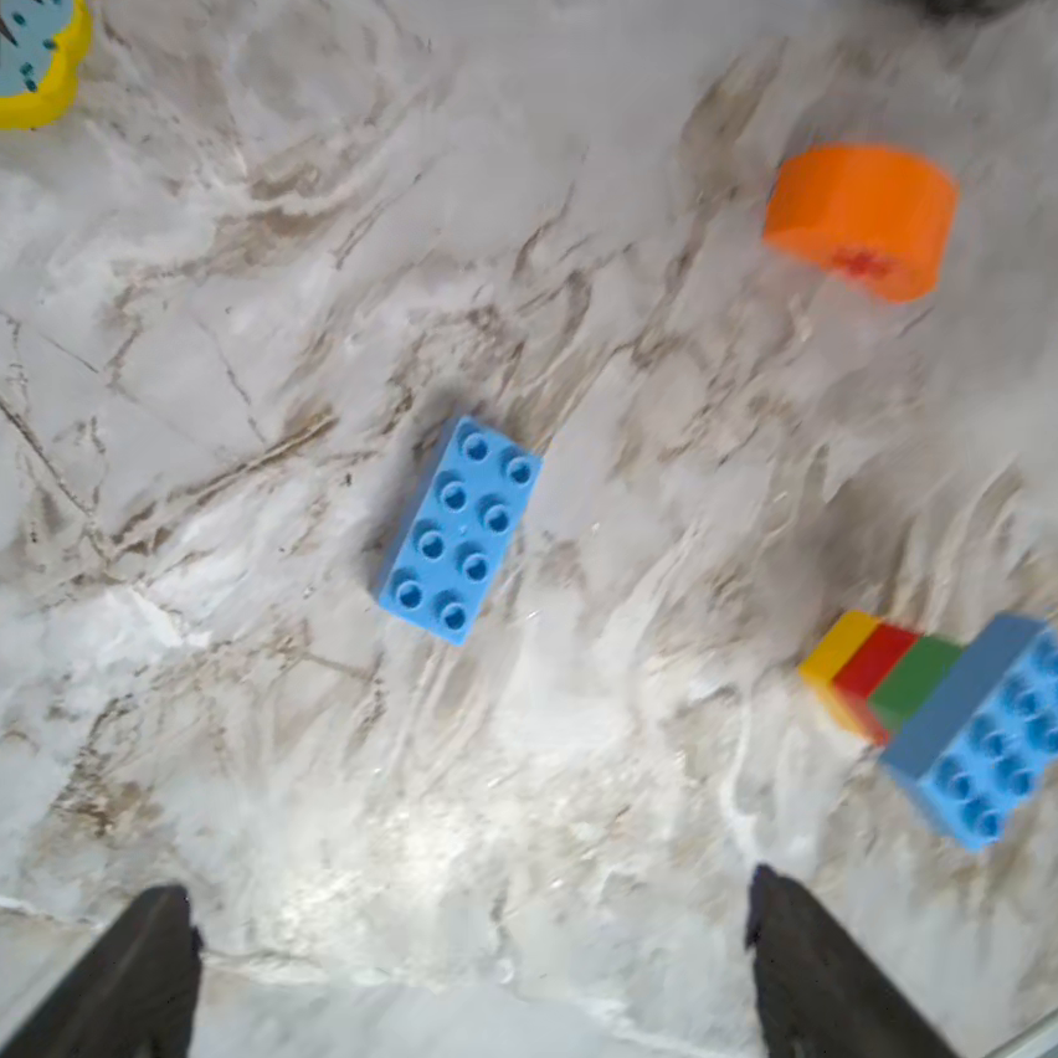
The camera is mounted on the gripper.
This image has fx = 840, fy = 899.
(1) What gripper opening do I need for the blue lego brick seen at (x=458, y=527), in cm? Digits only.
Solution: 3.3
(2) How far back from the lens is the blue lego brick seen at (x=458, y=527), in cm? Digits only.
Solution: 26.8
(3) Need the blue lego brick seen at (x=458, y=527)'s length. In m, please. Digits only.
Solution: 0.062
